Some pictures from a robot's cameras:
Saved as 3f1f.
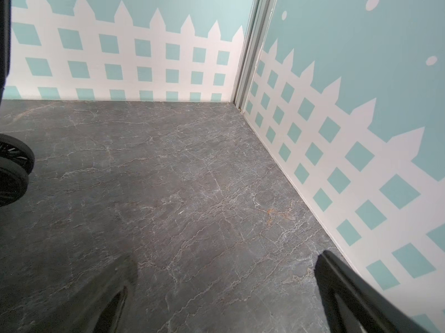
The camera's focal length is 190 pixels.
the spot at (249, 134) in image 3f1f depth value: 42.8 centimeters
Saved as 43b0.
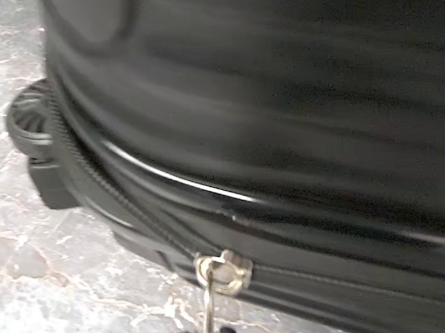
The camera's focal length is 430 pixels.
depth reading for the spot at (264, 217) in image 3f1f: 27.6 centimeters
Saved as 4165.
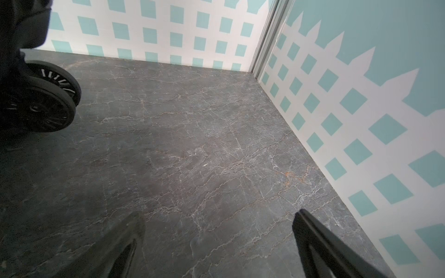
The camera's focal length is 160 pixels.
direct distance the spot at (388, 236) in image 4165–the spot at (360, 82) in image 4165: 22.1 centimeters
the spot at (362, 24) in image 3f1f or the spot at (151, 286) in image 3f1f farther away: the spot at (362, 24) in image 3f1f
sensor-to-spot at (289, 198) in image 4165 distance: 22.0 centimeters
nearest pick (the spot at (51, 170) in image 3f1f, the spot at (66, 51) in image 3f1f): the spot at (51, 170) in image 3f1f
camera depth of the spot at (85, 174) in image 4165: 17.6 centimeters
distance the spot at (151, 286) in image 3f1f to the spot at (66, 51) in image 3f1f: 41.7 centimeters
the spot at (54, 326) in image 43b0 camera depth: 20.5 centimeters
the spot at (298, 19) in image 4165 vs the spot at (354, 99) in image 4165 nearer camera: the spot at (354, 99) in image 4165
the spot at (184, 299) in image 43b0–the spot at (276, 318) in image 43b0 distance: 4.3 centimeters
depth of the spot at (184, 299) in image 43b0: 20.8 centimeters
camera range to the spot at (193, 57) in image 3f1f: 43.9 centimeters
